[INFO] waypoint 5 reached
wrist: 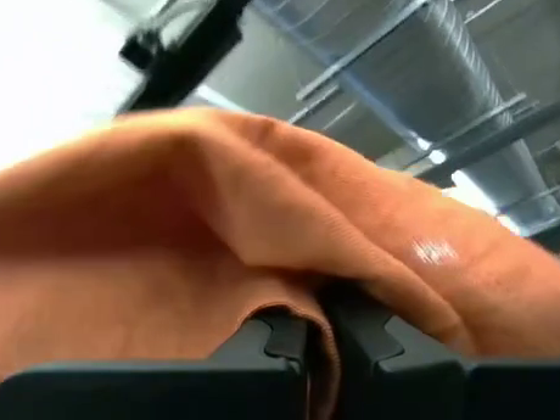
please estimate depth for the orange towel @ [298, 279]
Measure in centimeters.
It's roughly 8.9 centimetres from the lens.
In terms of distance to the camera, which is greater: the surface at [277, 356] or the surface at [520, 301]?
the surface at [520, 301]
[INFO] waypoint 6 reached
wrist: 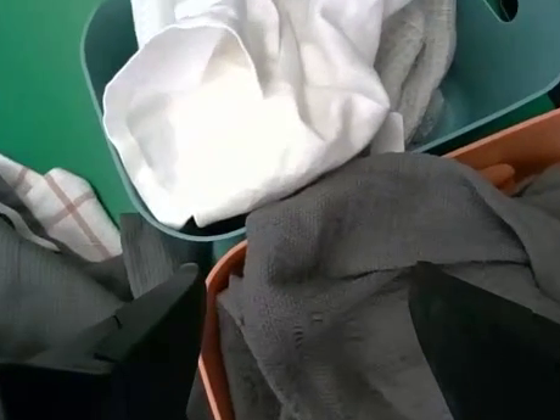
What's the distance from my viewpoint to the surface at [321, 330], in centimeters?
Its depth is about 19.2 centimetres.
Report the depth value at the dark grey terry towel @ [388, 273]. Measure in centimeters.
The dark grey terry towel @ [388, 273] sits about 19.3 centimetres away.
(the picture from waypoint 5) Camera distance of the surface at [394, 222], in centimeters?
Roughly 9.6 centimetres.
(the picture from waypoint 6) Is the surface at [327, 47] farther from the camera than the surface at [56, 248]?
no
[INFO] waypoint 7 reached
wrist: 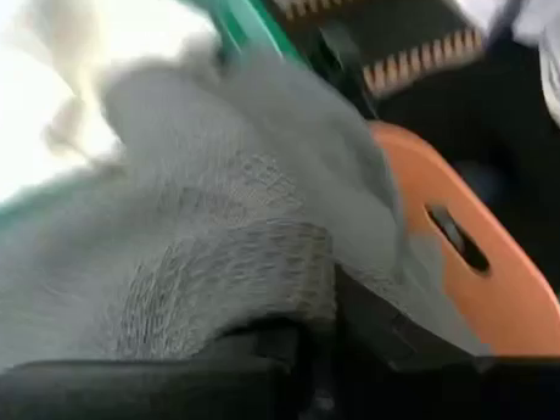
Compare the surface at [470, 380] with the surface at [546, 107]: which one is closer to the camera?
The surface at [470, 380] is nearer.
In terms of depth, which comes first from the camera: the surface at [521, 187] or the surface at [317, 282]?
Should be the surface at [317, 282].
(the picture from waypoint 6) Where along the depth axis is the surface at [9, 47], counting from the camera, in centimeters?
It's about 40.0 centimetres away.
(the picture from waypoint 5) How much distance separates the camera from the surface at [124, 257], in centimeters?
That's 10.1 centimetres.
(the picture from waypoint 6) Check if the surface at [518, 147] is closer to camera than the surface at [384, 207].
no
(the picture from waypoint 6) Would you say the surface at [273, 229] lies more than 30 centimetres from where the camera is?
no
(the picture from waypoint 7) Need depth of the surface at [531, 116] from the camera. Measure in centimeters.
Depth: 73.9 centimetres.
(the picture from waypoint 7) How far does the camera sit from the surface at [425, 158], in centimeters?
Estimated at 27.2 centimetres.
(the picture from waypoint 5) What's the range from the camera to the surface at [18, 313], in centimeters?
Depth: 9.2 centimetres.
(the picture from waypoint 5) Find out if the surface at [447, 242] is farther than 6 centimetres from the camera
yes
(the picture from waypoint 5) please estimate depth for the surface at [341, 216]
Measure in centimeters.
Looks like 9.2 centimetres.
